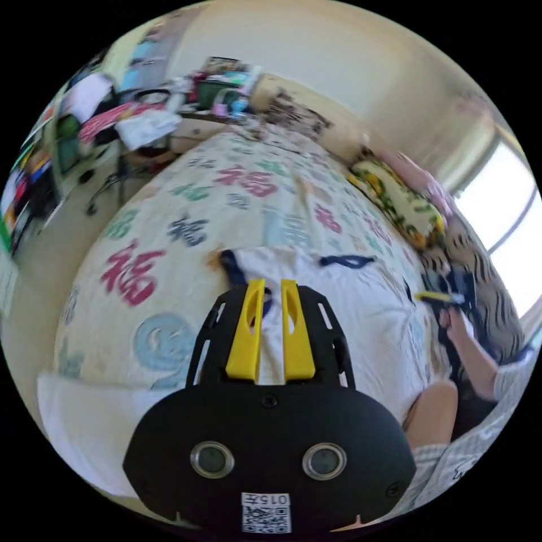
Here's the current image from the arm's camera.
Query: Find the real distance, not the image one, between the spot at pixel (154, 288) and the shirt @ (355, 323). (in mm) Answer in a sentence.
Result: The distance separating the spot at pixel (154, 288) and the shirt @ (355, 323) is roughly 420mm.
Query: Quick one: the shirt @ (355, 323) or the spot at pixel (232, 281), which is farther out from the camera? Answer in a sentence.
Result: From the camera's viewpoint, the farther of the spot at pixel (232, 281) and the shirt @ (355, 323) is the shirt @ (355, 323).
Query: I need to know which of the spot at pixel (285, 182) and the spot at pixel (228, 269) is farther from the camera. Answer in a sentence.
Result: Of the spot at pixel (285, 182) and the spot at pixel (228, 269), the camera is farther from the spot at pixel (285, 182).
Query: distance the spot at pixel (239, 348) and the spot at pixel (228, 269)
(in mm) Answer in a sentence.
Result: The distance from the spot at pixel (239, 348) to the spot at pixel (228, 269) is 222mm.
